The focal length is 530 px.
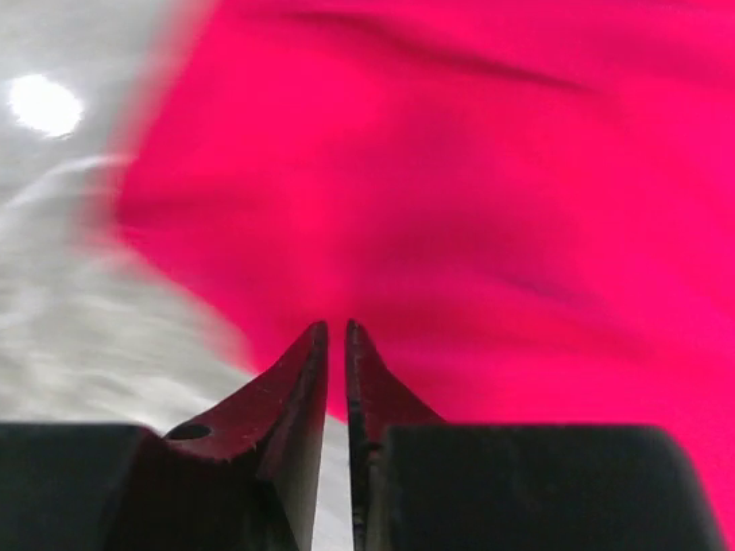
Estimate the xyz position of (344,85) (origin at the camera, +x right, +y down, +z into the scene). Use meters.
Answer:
(-0.007, -0.058, 0.162)

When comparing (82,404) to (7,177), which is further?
(82,404)

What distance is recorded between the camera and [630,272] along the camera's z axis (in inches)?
6.95

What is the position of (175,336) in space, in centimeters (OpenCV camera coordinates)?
(-6.9, 2.2, 18.8)

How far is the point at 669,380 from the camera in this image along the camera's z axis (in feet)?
0.621

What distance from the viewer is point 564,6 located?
0.508ft

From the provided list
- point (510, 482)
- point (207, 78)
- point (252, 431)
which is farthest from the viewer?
point (207, 78)

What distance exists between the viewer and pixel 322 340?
14.2 centimetres

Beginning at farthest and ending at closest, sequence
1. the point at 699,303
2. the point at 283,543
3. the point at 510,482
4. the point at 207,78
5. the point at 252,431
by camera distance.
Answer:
the point at 699,303
the point at 207,78
the point at 283,543
the point at 252,431
the point at 510,482

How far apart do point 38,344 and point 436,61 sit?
6.59 inches

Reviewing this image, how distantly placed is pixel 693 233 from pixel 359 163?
0.113 metres

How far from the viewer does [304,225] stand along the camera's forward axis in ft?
0.560

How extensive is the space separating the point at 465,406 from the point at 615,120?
107mm

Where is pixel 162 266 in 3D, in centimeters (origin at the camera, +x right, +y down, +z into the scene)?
(-7.0, -0.3, 17.9)

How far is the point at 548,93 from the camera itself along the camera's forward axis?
0.161 m

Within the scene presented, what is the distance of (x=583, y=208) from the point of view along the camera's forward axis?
0.558 ft

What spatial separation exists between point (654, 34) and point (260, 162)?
125mm

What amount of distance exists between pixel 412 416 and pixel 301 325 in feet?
0.343

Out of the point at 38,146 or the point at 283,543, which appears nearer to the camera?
the point at 283,543

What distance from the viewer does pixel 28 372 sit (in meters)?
0.190

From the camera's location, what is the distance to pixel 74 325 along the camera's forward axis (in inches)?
7.28

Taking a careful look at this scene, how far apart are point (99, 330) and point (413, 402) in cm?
14.0
